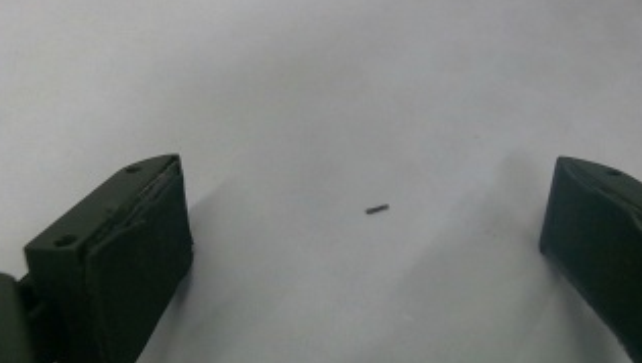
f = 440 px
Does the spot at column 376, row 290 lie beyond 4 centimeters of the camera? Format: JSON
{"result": true}
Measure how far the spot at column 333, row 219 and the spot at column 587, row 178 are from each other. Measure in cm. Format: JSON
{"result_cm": 5.4}
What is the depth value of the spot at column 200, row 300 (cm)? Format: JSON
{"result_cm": 9.8}
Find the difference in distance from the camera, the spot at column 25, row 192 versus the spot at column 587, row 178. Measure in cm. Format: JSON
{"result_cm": 3.0}
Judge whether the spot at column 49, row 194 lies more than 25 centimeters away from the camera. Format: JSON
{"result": false}
